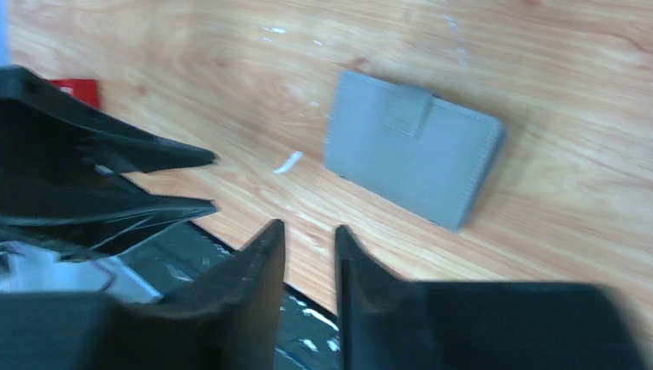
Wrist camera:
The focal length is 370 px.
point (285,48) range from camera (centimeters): 29.0
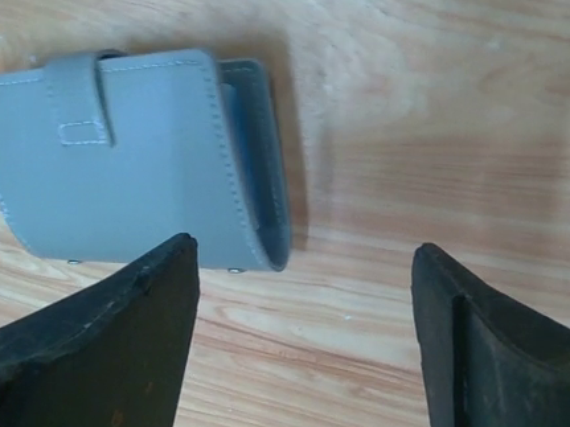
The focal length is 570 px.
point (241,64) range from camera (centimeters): 18.0
